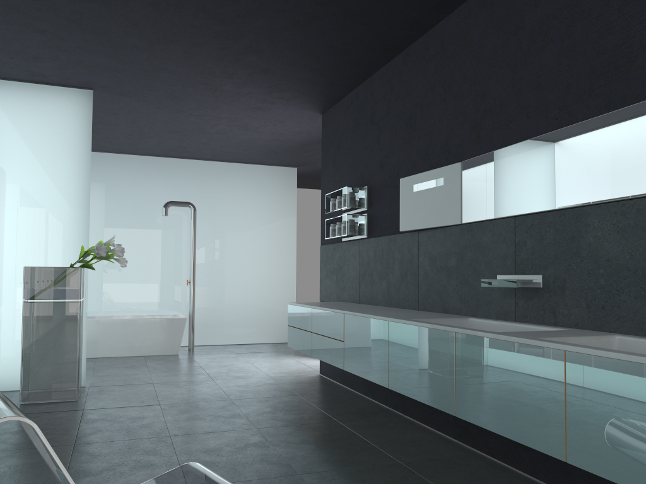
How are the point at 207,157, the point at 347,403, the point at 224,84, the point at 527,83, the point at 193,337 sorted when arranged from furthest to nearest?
the point at 207,157 > the point at 193,337 > the point at 224,84 > the point at 347,403 > the point at 527,83

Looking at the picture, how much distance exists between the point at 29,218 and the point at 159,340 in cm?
367

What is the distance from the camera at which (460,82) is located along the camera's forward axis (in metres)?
4.87

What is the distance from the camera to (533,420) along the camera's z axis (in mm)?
2875

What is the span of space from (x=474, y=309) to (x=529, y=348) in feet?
5.51

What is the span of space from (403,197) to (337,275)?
216 centimetres

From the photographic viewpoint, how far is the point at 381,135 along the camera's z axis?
633cm

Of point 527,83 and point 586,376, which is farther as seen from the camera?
point 527,83

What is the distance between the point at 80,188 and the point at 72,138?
626 millimetres

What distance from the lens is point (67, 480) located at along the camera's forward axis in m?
2.21

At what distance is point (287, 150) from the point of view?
34.5 ft

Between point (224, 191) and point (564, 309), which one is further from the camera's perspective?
point (224, 191)

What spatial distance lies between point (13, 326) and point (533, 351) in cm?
619

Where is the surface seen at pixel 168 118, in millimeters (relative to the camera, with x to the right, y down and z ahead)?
(-2338, -2054, 8478)

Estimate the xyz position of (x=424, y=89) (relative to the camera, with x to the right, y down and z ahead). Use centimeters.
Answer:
(99, -161, 545)

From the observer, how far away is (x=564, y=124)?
3.72 metres

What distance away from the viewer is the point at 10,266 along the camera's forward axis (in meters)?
6.76

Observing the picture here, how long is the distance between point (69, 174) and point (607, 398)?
21.6ft

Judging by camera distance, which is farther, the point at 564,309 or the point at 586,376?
the point at 564,309

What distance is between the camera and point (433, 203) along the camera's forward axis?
16.8 ft

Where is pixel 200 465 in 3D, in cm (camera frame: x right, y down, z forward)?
(-69, 119, 315)

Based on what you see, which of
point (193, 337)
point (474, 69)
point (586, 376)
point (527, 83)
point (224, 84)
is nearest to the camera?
point (586, 376)

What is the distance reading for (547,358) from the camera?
9.15 ft
